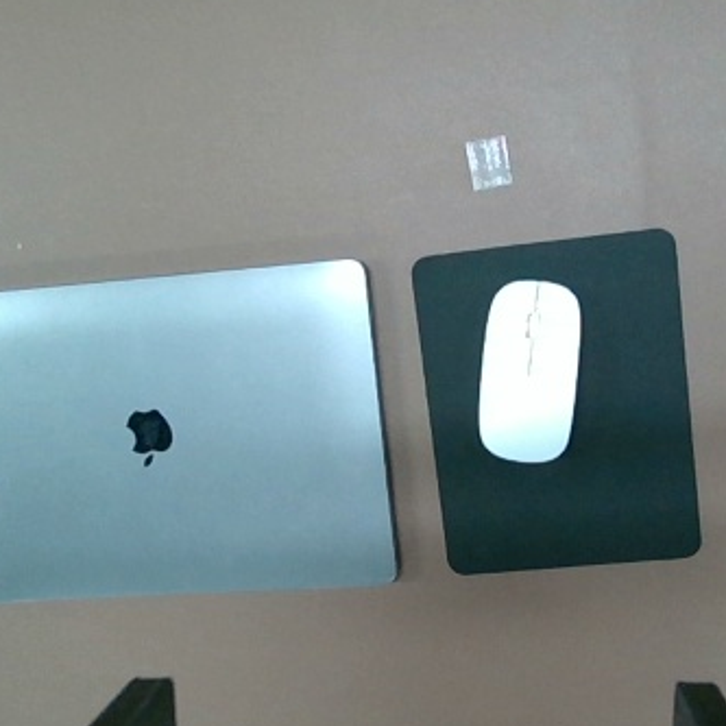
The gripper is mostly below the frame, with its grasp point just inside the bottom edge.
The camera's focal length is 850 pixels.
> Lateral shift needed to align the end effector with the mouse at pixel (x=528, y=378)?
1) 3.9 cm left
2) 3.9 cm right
2) 3.9 cm right
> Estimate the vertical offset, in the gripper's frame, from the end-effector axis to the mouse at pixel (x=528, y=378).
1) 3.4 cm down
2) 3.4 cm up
2) 3.4 cm up
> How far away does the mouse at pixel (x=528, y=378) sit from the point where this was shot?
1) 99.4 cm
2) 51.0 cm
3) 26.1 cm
2) 51.0 cm
